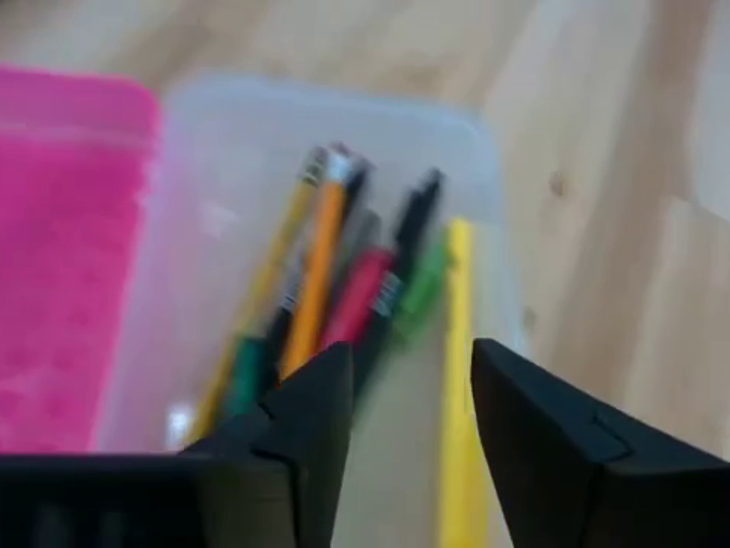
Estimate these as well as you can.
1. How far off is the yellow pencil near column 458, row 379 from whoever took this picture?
It's roughly 0.185 m from the lens.
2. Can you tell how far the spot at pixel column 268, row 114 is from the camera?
That's 0.208 m.
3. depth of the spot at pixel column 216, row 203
Roughly 0.210 m.
